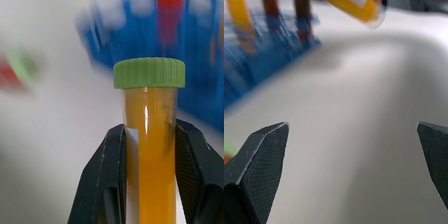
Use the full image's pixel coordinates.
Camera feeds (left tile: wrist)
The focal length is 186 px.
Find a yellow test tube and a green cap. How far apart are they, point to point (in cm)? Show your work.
Yellow test tube: at (149, 140), depth ≈ 7.8 cm
Green cap: at (149, 72), depth ≈ 7.4 cm
Offset in the image plane ≈ 2.7 cm
Depth offset = 7.8 - 7.4 = 0.4 cm
Total distance = sqrt(offset in the image plane^2 + depth offset^2) = sqrt(2.7^2 + 0.4^2) = 2.7 cm
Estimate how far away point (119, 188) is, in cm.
6.0
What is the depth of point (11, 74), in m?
0.238
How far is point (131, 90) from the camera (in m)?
0.079
